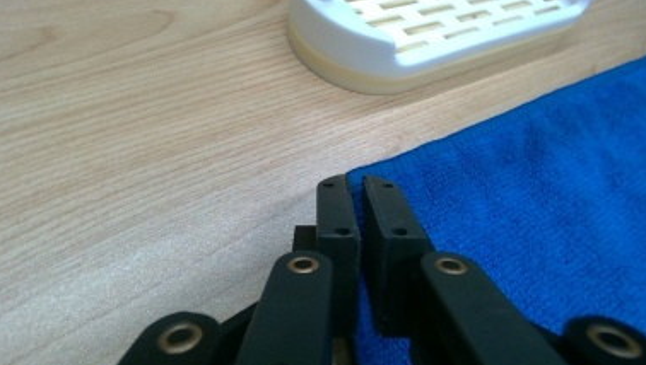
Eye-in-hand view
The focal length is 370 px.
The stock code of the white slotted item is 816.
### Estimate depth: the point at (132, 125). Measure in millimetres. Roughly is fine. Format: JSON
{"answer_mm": 119}

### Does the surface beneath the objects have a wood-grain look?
Yes, the surface has a wood-grain look.

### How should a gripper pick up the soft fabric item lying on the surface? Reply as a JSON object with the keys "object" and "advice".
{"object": "blue cloth", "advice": "Pinch an edge or corner between the jaws and lift gently so the fabric can hang freely."}

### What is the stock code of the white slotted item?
816

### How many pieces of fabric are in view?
Just one

